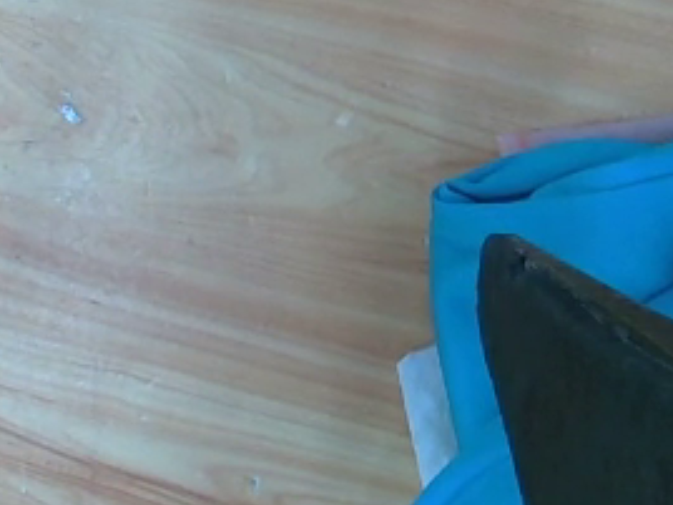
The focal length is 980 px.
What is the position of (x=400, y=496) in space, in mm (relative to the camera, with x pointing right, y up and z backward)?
(17, -68, -294)

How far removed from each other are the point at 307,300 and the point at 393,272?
26 mm

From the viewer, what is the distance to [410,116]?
284 millimetres

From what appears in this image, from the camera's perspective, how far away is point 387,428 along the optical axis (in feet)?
0.96

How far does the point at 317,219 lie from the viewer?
289 millimetres

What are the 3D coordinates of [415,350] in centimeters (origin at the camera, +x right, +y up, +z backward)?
(2.1, -2.7, -28.9)

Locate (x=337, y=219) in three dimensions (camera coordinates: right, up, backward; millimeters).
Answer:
(0, 10, -289)

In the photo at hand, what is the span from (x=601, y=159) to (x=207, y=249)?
0.11 m

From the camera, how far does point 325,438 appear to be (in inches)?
11.59

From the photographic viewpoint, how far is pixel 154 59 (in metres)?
0.29

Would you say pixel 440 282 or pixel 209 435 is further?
pixel 209 435

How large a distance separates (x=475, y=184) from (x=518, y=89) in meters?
0.04

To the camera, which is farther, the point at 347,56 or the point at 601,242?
the point at 347,56

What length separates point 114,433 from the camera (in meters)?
0.30

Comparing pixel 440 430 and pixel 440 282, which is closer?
pixel 440 282

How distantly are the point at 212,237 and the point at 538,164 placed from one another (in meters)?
0.10

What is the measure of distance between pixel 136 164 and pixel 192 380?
0.07 m

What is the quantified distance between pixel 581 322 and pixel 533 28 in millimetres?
179

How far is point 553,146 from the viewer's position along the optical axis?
0.26 m

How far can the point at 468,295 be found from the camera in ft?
0.84

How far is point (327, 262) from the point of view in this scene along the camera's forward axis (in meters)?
0.29
